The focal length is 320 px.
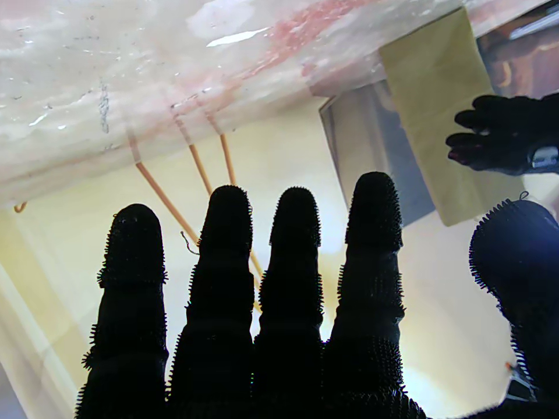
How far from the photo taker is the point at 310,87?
1.614 feet

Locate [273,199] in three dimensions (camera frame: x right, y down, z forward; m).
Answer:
(-0.013, -0.020, 0.680)

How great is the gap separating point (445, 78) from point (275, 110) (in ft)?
0.893

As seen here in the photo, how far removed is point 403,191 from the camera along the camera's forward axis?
2.855ft

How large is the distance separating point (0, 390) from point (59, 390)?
0.224 feet

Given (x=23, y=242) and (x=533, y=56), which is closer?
(x=23, y=242)

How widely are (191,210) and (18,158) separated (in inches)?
13.29

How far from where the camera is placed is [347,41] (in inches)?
12.90

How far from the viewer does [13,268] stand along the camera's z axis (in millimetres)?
449

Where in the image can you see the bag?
(431, 99)

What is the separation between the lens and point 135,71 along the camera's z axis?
7.84 inches

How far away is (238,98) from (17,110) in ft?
0.746

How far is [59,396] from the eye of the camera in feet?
1.462

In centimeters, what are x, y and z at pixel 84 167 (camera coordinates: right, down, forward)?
(-23.4, -5.1, 38.3)

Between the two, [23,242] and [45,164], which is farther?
[23,242]

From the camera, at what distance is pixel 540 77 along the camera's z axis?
1.636 m

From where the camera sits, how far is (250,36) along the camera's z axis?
0.219m
